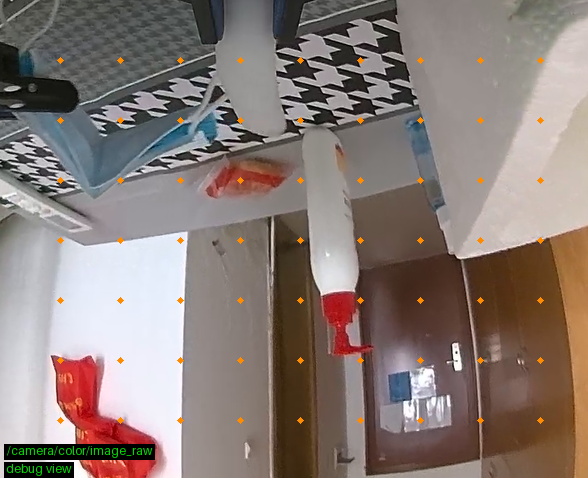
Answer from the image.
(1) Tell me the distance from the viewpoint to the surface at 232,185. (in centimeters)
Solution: 40
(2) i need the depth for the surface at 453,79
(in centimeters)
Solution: 15
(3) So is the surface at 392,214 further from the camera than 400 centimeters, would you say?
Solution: No.
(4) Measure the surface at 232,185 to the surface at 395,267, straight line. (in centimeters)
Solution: 360
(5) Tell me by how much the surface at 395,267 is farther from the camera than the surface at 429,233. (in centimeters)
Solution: 73
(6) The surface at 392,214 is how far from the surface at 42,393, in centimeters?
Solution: 226
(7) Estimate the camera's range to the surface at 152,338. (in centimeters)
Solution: 140
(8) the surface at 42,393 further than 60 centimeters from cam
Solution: Yes.
